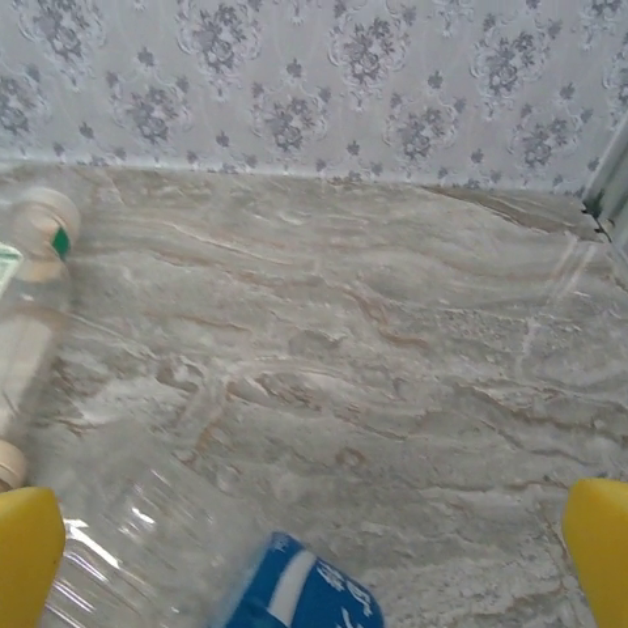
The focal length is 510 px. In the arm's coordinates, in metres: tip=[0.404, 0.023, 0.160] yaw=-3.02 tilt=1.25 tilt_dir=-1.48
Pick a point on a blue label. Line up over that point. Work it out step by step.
Blue label: at (288, 597)
Where the gripper would land: below the picture
Error right in the picture ≈ -0.001 m
Error up in the picture ≈ 0.010 m
Picture right, in the arm's axes = (cos(yaw), sin(yaw)) = (cos(-3.02), sin(-3.02)) = (-0.993, -0.121)
Picture up, in the arm's axes = (-sin(yaw), cos(yaw)) = (0.121, -0.993)
Move = error right * picture right + error up * picture up = -0.001 * (-0.993, -0.121) + 0.010 * (0.121, -0.993) = (0.002, -0.010) m
Goal = tip + move = (0.404, 0.023) + (0.002, -0.010) = (0.406, 0.013) m
Length of the move = sqrt(0.002^2 + (-0.010)^2) = 0.010 m
Lined up before the move (within 0.02 m)? 0.010 < 0.02, so yes
